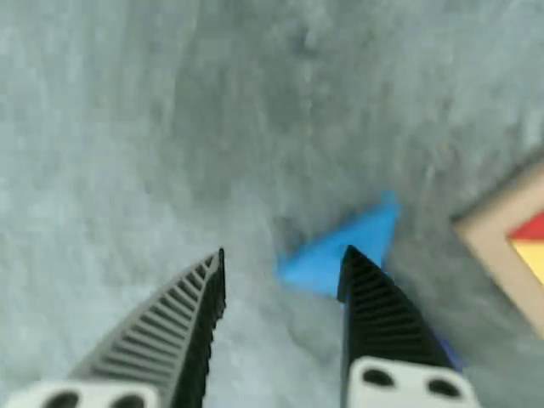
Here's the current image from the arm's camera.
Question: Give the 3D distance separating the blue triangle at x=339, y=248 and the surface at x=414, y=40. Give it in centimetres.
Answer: The distance is about 7 centimetres.

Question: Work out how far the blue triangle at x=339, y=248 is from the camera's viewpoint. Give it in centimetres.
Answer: Maybe 13 centimetres.

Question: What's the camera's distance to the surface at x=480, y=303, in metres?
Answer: Somewhere near 0.14 metres.

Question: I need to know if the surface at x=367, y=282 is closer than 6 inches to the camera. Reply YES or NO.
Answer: YES

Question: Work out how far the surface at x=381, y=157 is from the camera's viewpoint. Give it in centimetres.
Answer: The depth is 13 centimetres.

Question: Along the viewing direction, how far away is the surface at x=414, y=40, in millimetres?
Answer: Its depth is about 121 millimetres.

